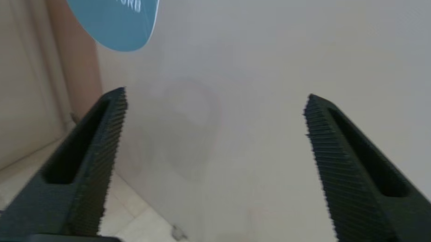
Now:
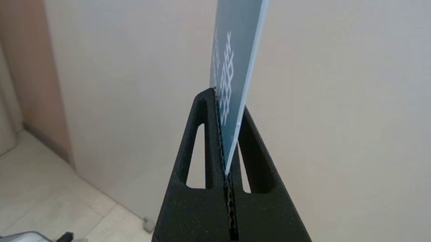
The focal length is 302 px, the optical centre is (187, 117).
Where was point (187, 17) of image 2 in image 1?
[226, 42]
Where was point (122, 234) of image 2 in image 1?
[151, 237]
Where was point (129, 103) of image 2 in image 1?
[164, 116]
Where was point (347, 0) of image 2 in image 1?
[416, 50]
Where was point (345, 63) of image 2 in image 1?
[404, 120]
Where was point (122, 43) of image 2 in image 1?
[160, 58]
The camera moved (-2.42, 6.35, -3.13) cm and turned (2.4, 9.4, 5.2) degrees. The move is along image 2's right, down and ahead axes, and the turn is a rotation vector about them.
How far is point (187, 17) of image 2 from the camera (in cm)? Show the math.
Same point in image 1: (226, 42)
Lens distortion: small
Without the rotation = (226, 42) rotated by (-2.4, -9.4, -5.2) degrees = (170, 55)
Disparity in y = 55 - 17 = 38 px
Pixels from centre = 55 - 117 = -62 px
Depth = (focal length · move down - pixels from centre · move ahead) / disparity = (302 · 6.35 - (-62) · (-3.13)) / 38 = (1917.7 - 194.06) / 38 = 1723.64 / 38 = 45.4 cm
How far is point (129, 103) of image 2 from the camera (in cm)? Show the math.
Same point in image 1: (164, 116)
Lens distortion: small
Without the rotation = (164, 116) rotated by (-2.4, -9.4, -5.2) degrees = (114, 133)
Disparity in y = 133 - 103 = 30 px
Pixels from centre = 133 - 117 = 16 px
Depth = (focal length · move down - pixels from centre · move ahead) / disparity = (302 · 6.35 - 16 · (-3.13)) / 30 = (1917.7 - (-50.08)) / 30 = 1967.78 / 30 = 65.6 cm
